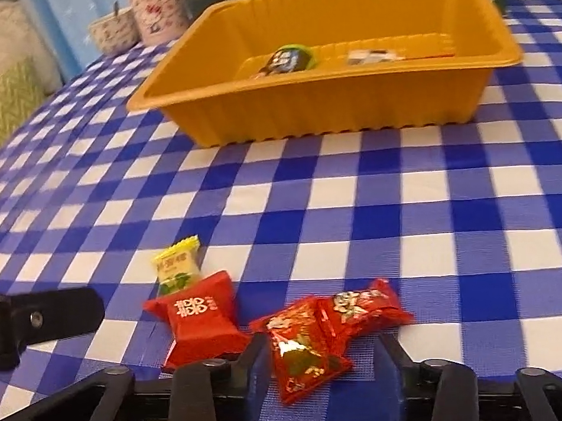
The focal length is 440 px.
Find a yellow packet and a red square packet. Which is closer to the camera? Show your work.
Yellow packet: at (178, 271), depth: about 23.5 cm
Red square packet: at (200, 321), depth: about 18.7 cm
Comparison: 18.7 < 23.5
Answer: red square packet
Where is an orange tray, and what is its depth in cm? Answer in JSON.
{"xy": [322, 113], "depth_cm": 29.8}
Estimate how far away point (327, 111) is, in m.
0.30
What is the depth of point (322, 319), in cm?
18.7
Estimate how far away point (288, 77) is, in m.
0.26
